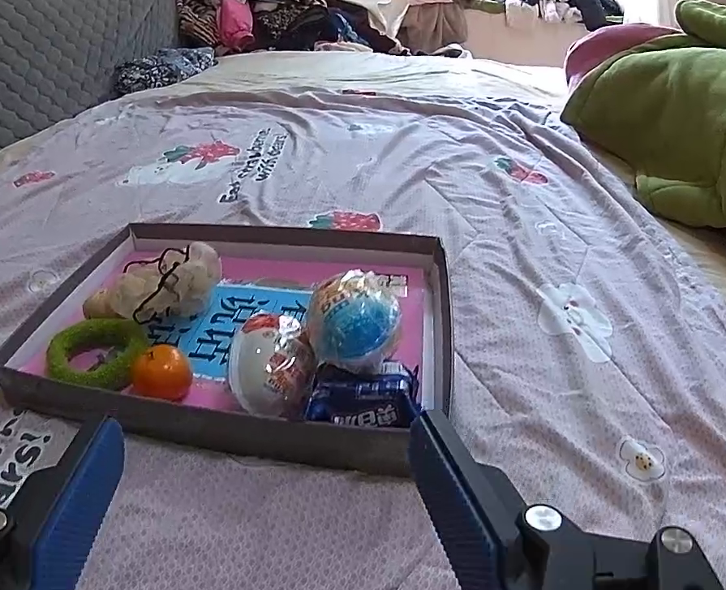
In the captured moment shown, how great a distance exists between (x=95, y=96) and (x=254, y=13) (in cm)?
91.2

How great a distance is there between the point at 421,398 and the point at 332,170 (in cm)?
40.1

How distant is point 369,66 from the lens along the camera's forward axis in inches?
54.39

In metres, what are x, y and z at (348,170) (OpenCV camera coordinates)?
(-0.016, -0.161, 0.631)

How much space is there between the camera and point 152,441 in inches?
10.62

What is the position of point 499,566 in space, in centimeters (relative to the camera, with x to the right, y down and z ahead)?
(2.5, 4.5, 7.3)

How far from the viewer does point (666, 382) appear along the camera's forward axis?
312 millimetres

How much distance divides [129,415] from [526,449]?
0.23 metres

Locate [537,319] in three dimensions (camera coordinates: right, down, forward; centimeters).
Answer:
(14.0, 1.9, 38.2)

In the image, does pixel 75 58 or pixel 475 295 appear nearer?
pixel 475 295

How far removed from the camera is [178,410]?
0.26 metres

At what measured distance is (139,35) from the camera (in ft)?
4.42

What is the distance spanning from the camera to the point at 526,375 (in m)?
0.33

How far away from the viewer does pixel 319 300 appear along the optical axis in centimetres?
27.6

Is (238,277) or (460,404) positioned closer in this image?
(460,404)

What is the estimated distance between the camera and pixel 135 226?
1.494 ft

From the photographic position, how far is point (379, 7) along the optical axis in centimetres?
216.5

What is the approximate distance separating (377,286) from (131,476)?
17.6cm

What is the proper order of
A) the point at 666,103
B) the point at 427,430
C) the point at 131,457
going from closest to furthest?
the point at 427,430
the point at 131,457
the point at 666,103

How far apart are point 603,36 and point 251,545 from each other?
92.1 centimetres

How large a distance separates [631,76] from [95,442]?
0.82 metres

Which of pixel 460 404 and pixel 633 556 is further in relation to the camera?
pixel 460 404

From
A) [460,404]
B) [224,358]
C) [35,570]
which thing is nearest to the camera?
[35,570]
